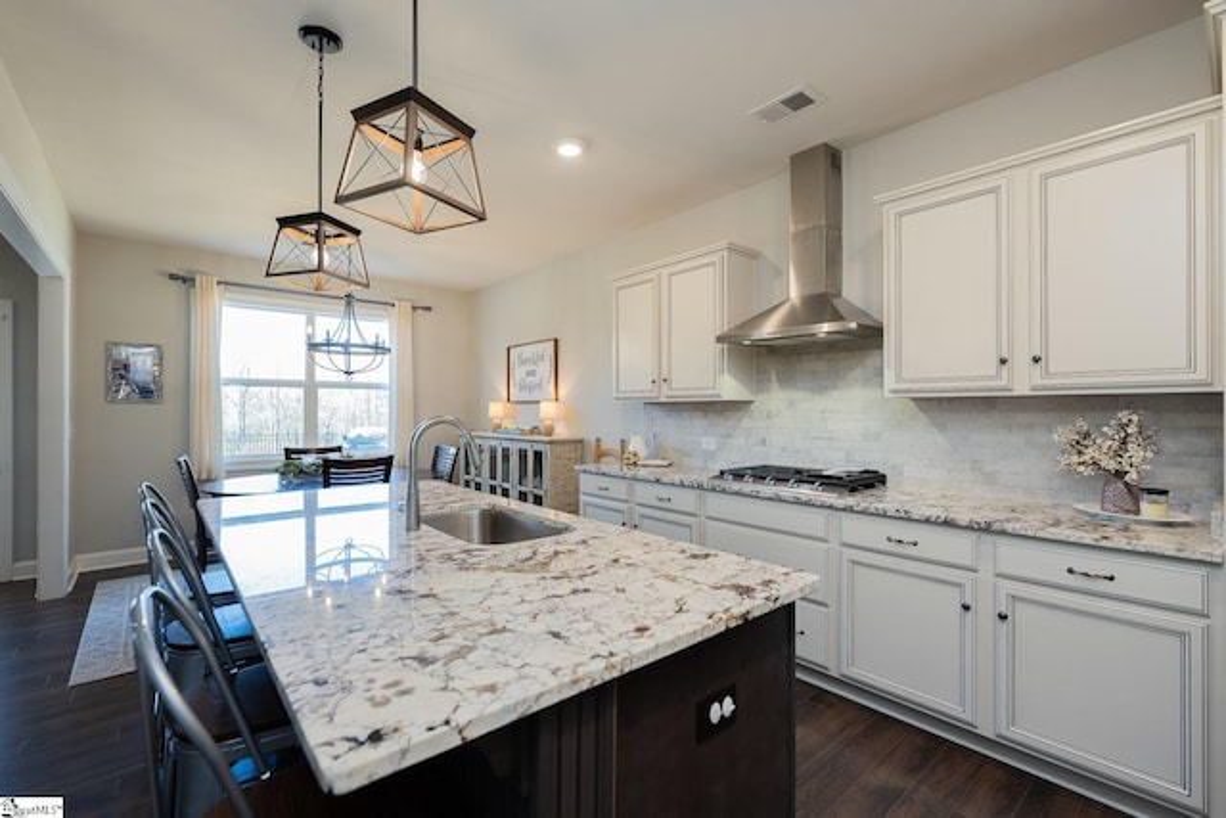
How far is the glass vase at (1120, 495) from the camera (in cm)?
202.0
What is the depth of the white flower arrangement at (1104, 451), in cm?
202.5
